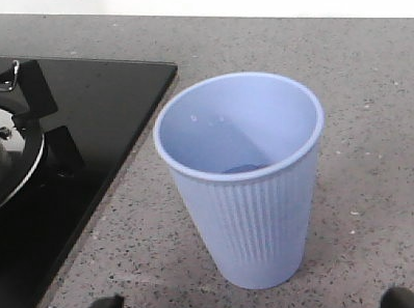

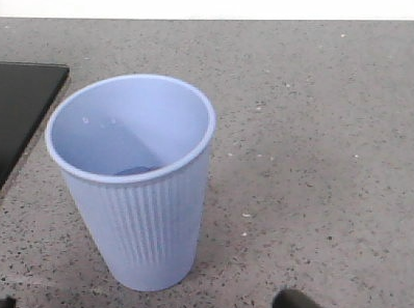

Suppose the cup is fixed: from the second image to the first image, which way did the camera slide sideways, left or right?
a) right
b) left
b

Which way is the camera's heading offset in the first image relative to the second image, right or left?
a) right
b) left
b

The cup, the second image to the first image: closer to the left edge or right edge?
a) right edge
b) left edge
a

